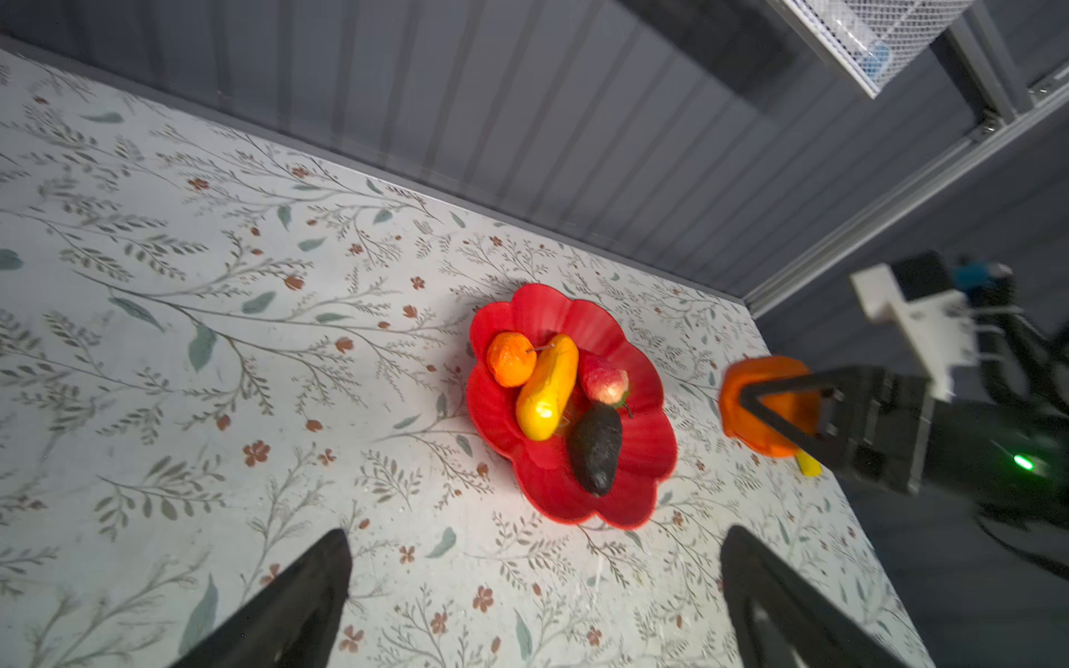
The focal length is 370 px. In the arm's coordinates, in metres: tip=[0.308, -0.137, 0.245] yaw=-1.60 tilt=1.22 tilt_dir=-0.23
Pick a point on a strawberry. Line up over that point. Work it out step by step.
Strawberry: at (603, 381)
Going straight down, the gripper lands at: (371, 621)
Error right in the picture ≈ 0.180 m
Error up in the picture ≈ 0.203 m
Picture right, in the arm's axes = (cos(yaw), sin(yaw)) = (cos(-1.60), sin(-1.60)) = (-0.029, -1.000)
Picture up, in the arm's axes = (-sin(yaw), cos(yaw)) = (1.000, -0.029)
Move = error right * picture right + error up * picture up = 0.180 * (-0.029, -1.000) + 0.203 * (1.000, -0.029) = (0.198, -0.186) m
Goal = tip + move = (0.308, -0.137) + (0.198, -0.186) = (0.506, -0.323) m
Length of the move = sqrt(0.198^2 + (-0.186)^2) = 0.272 m
Lined up already (within 0.02 m)? 0.272 >= 0.02, so no
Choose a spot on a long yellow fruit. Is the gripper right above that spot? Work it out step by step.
Long yellow fruit: at (547, 388)
Going straight down, the gripper lands at: (371, 621)
Error right in the picture ≈ 0.109 m
Error up in the picture ≈ 0.174 m
Picture right, in the arm's axes = (cos(yaw), sin(yaw)) = (cos(-1.60), sin(-1.60)) = (-0.029, -1.000)
Picture up, in the arm's axes = (-sin(yaw), cos(yaw)) = (1.000, -0.029)
Move = error right * picture right + error up * picture up = 0.109 * (-0.029, -1.000) + 0.174 * (1.000, -0.029) = (0.171, -0.114) m
Goal = tip + move = (0.308, -0.137) + (0.171, -0.114) = (0.479, -0.251) m
Length of the move = sqrt(0.171^2 + (-0.114)^2) = 0.206 m
Lined up (within 0.02 m)? 0.206 >= 0.02, so no
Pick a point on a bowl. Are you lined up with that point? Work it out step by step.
Bowl: at (540, 314)
Going straight down, the gripper lands at: (371, 621)
Error right in the picture ≈ 0.111 m
Error up in the picture ≈ 0.280 m
Picture right, in the arm's axes = (cos(yaw), sin(yaw)) = (cos(-1.60), sin(-1.60)) = (-0.029, -1.000)
Picture up, in the arm's axes = (-sin(yaw), cos(yaw)) = (1.000, -0.029)
Move = error right * picture right + error up * picture up = 0.111 * (-0.029, -1.000) + 0.280 * (1.000, -0.029) = (0.277, -0.119) m
Goal = tip + move = (0.308, -0.137) + (0.277, -0.119) = (0.585, -0.256) m
Length of the move = sqrt(0.277^2 + (-0.119)^2) = 0.301 m
Lined up (within 0.02 m)? 0.301 >= 0.02, so no
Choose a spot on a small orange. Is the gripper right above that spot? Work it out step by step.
Small orange: at (510, 353)
Going straight down, the gripper lands at: (371, 621)
Error right in the picture ≈ 0.067 m
Error up in the picture ≈ 0.199 m
Picture right, in the arm's axes = (cos(yaw), sin(yaw)) = (cos(-1.60), sin(-1.60)) = (-0.029, -1.000)
Picture up, in the arm's axes = (-sin(yaw), cos(yaw)) = (1.000, -0.029)
Move = error right * picture right + error up * picture up = 0.067 * (-0.029, -1.000) + 0.199 * (1.000, -0.029) = (0.197, -0.073) m
Goal = tip + move = (0.308, -0.137) + (0.197, -0.073) = (0.505, -0.210) m
Length of the move = sqrt(0.197^2 + (-0.073)^2) = 0.210 m
Lined up (within 0.02 m)? 0.210 >= 0.02, so no
